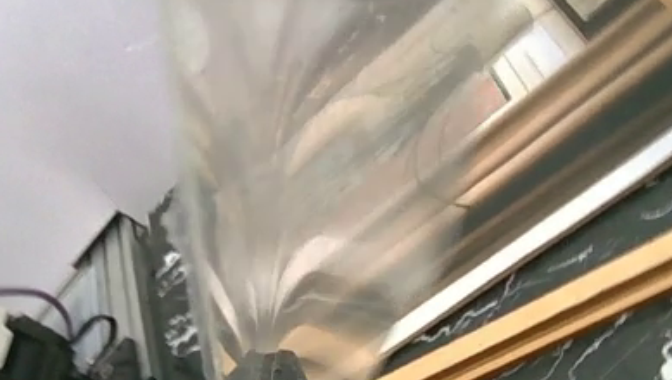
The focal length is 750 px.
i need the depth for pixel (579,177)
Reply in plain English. Approximately 18 in.
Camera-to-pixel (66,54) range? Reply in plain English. About 32 in.
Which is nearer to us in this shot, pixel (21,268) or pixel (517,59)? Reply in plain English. Pixel (517,59), by the look of it.
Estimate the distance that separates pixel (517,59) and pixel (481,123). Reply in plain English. Roughly 2 in in a straight line.
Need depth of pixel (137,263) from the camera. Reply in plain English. Somewhere near 32 in.
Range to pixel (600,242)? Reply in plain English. That's 17 in.
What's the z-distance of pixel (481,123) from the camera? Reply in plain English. Around 21 in.
